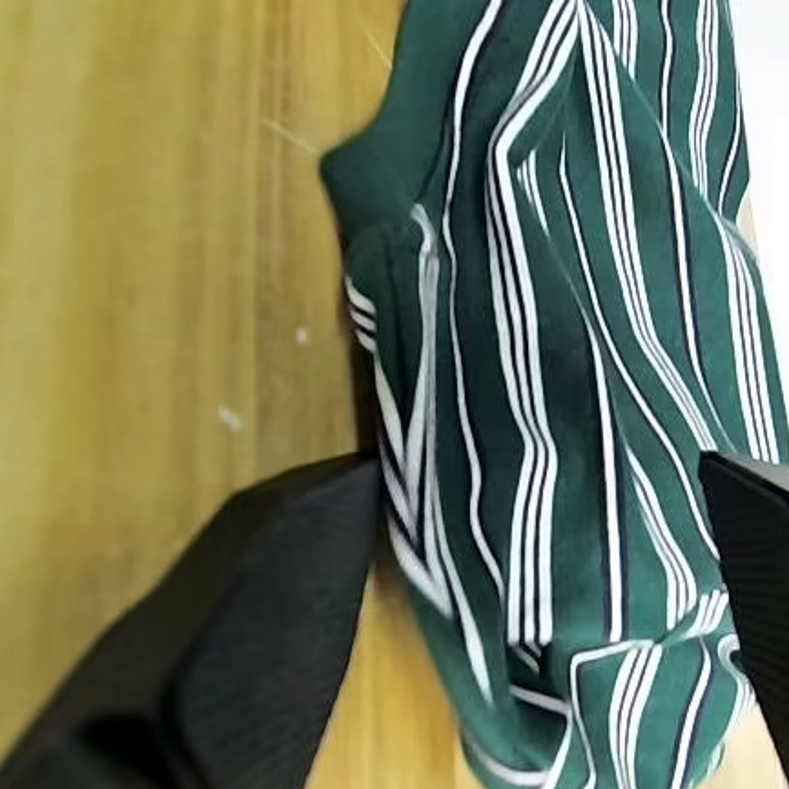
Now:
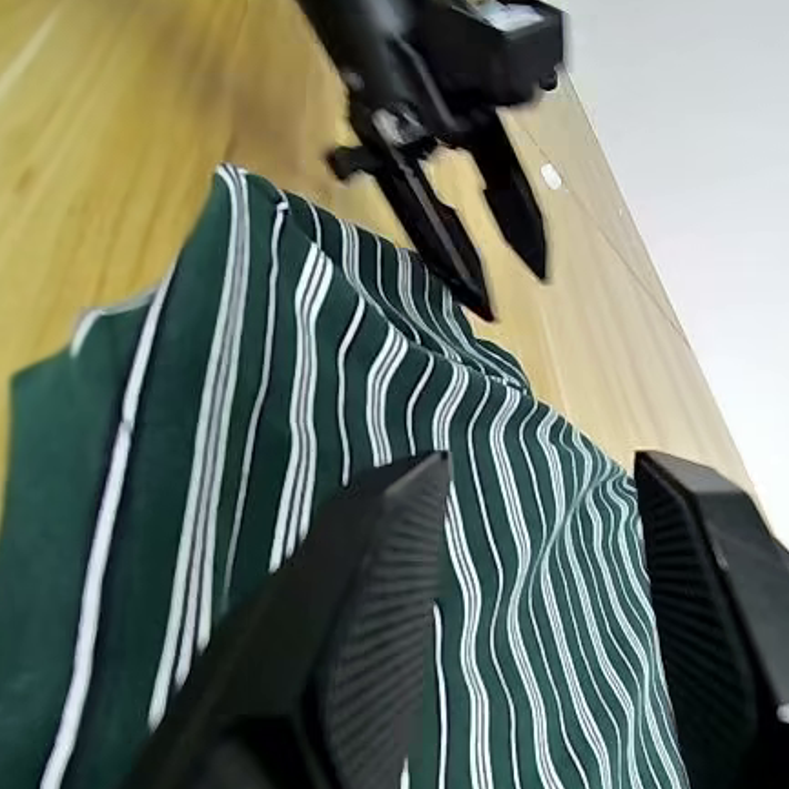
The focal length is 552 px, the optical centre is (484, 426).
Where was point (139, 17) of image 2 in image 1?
out of view
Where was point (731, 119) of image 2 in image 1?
out of view
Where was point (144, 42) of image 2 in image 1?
out of view
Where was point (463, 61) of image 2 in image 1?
out of view
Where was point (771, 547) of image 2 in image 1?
on the gripper
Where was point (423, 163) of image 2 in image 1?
out of view
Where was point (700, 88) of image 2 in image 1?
out of view
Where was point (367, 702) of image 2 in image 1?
on the gripper
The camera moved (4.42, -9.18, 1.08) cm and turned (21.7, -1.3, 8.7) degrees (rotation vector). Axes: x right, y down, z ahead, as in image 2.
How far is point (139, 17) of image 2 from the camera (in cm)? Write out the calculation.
Match in image 1: out of view, so can't triangulate
Estimated depth ≈ 22.7 cm
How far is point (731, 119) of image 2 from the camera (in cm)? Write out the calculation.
Match in image 1: out of view, so can't triangulate
Estimated depth ≈ 78.6 cm
